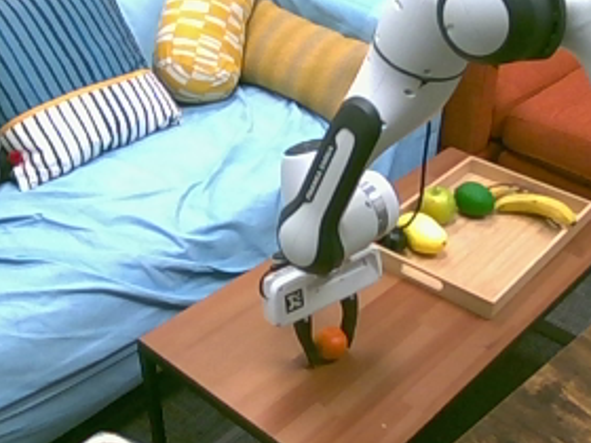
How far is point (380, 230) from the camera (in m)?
1.11
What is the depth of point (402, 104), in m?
0.94
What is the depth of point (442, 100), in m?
0.96
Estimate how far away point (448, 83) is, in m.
0.94
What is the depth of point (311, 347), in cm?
126.9
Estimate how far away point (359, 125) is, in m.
0.95
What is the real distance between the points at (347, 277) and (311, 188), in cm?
26.8
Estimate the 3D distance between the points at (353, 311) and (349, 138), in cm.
40.0
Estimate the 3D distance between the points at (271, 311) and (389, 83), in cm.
40.9
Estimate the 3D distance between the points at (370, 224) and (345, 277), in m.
0.19
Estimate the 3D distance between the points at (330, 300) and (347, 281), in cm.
3.9
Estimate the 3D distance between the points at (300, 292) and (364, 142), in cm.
32.9
